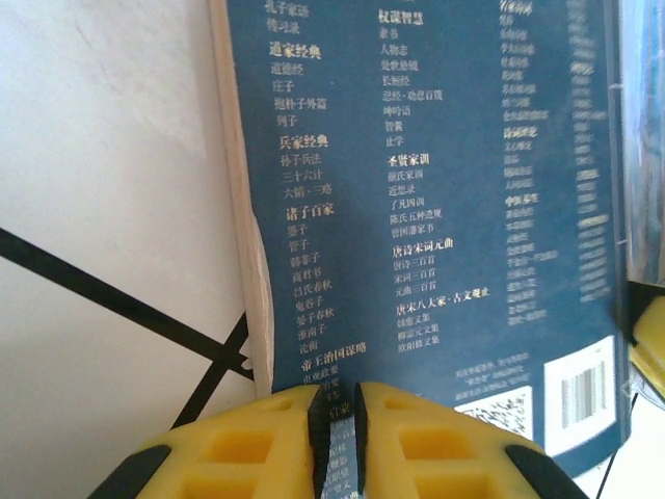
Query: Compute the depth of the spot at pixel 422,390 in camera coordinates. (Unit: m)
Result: I'd say 0.103 m.
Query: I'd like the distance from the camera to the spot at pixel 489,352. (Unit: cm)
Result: Its depth is about 11.2 cm.
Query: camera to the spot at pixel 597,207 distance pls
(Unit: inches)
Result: It's roughly 5.2 in from the lens.
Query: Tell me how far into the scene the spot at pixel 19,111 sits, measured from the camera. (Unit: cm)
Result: Close to 6.4 cm.
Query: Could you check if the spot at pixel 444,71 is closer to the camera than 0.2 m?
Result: yes
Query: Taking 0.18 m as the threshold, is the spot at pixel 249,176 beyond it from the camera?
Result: no
